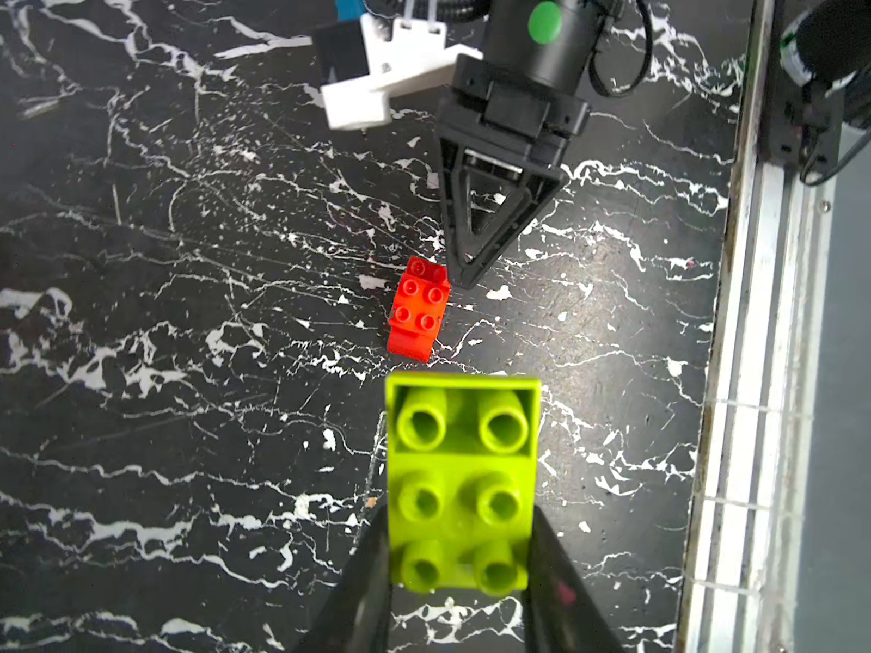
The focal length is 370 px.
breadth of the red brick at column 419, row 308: 3.4 centimeters
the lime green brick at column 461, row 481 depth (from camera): 8.1 centimeters
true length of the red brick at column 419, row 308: 6.6 centimeters
